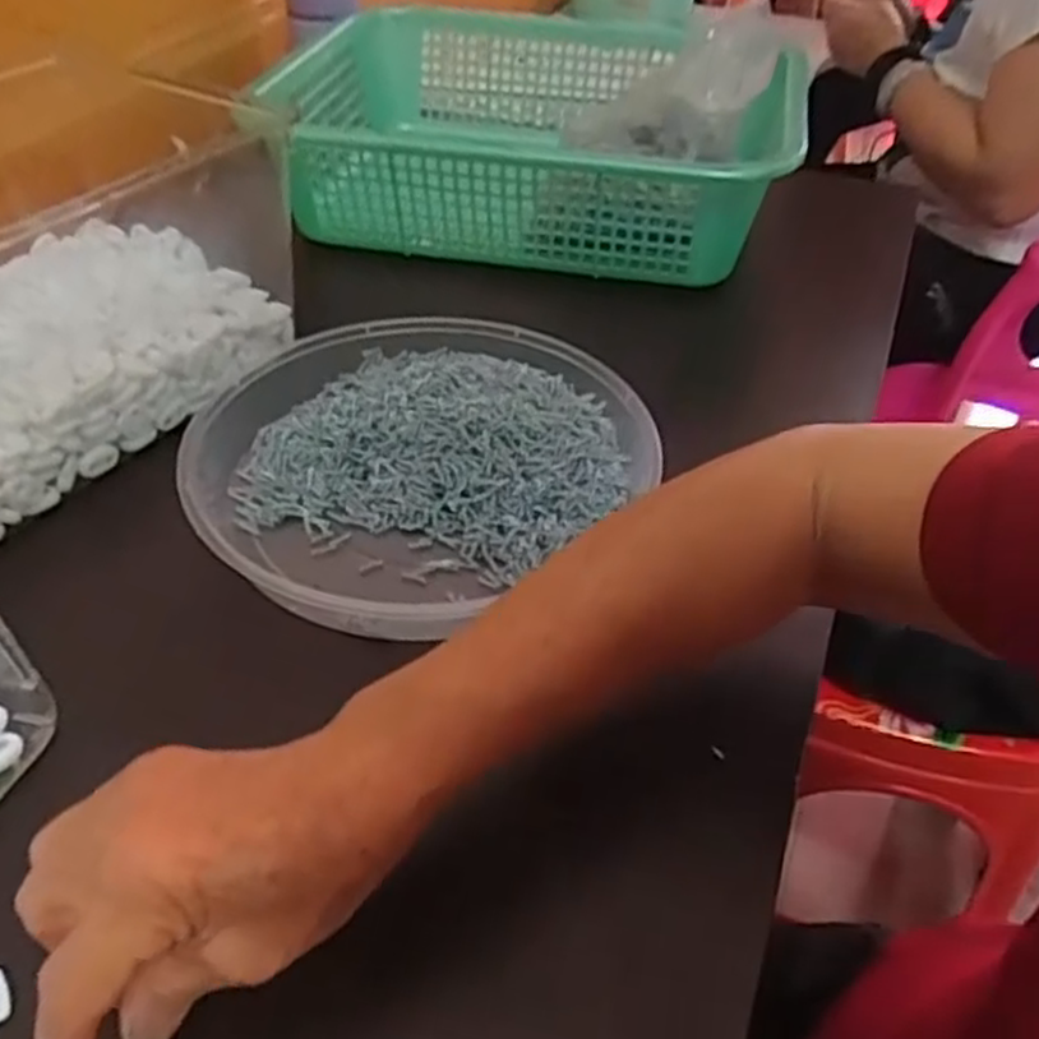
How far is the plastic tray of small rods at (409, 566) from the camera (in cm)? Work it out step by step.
Endpoints: (177, 474), (663, 474)
Physical size ≈ 25.4 cm
Size in pixels = 663 − 177 = 486 px
Focal length ≈ 930 px
Distance from the camera = focal length × physical size ÷ size in pixels = 930 × 25.4 ÷ 486 = 48.6 cm
